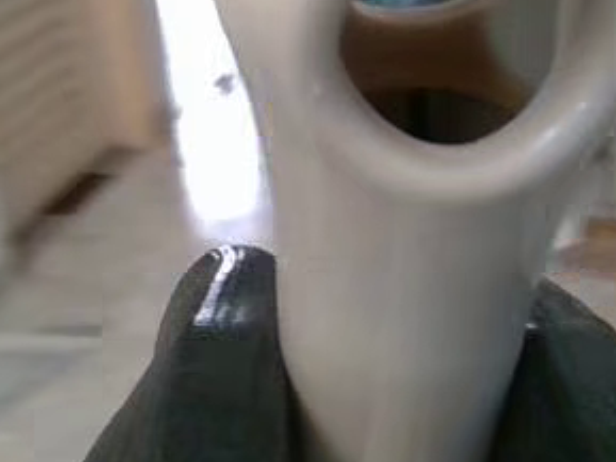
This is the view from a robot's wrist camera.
From this vantage point, how far off is the broom handle at column 446, row 45?
=> ~6.6 cm.
I'd like to know the distance between the spot at pixel column 357, row 420 and the broom handle at column 446, row 45.
=> ~3.1 cm.
Depth of the spot at pixel column 459, row 309 from the viewer?
=> ~6.5 cm.
